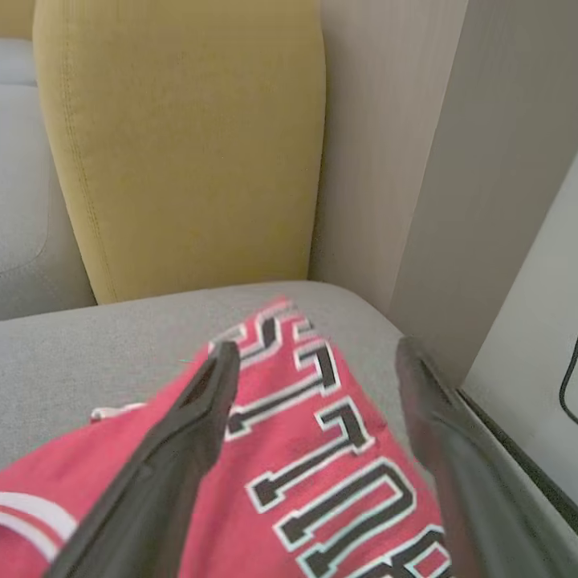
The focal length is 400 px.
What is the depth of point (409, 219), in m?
0.43
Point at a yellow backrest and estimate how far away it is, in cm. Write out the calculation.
Pixel: (182, 144)
Opposite edges: (52, 152), (322, 152)
Size in the image = 322 - 52 = 270 px
Real size ≈ 30.0 cm
Distance = focal length × real size / size in the image = 400 × 30.0 / 270 = 44.4 cm
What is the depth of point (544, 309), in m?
0.57
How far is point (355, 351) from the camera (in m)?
0.36
